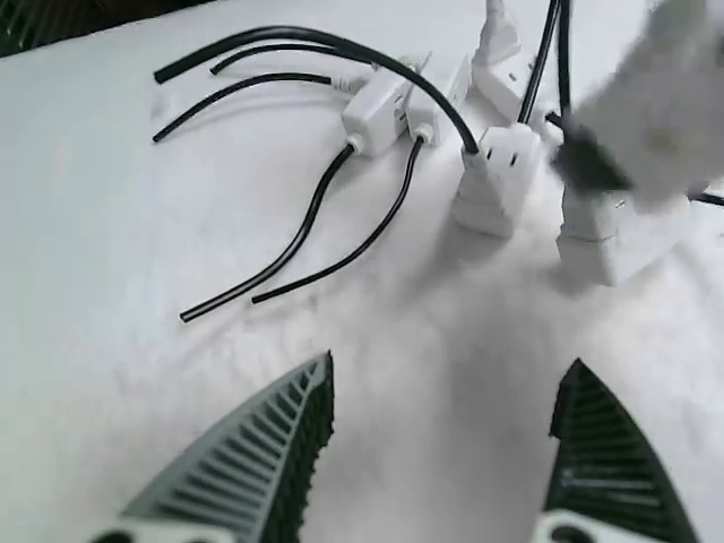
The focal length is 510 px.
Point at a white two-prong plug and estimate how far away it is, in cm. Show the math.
Position in the image: (499, 174)
Endpoints: (485, 232), (508, 127)
Size in the image = √((508 - 485)² + (232 - 127)²) = 107 px
Physical size ≈ 5.3 cm
Depth = focal length × physical size / size in the image = 510 × 5.3 / 107 = 25.3 cm
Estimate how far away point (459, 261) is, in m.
0.24
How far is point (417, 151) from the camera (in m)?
0.27
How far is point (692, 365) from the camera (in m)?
0.20
